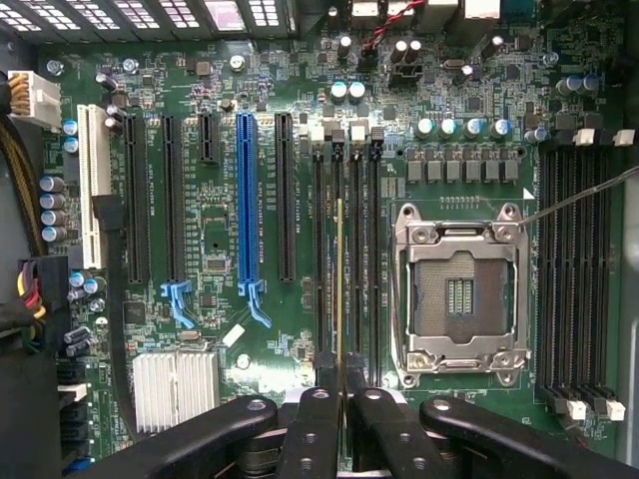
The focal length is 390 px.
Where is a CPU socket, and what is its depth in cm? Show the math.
Pixel: (460, 271)
Opposite edges: (460, 222), (460, 372)
Apparent span = 372 - 222 = 150 px
True span ≈ 8.3 cm
Distance = focal length × true span / apparent span = 390 × 8.3 / 150 = 21.6 cm
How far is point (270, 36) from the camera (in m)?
0.21
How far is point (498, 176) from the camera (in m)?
0.21
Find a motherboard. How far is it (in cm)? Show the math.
Pixel: (326, 197)
Opposite edges: (46, 232), (619, 228)
Apparent span = √((619 - 46)² + (232 - 228)²) = 573 px
True span ≈ 31.6 cm
Distance = focal length × true span / apparent span = 390 × 31.6 / 573 = 21.5 cm
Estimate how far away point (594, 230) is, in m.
0.22
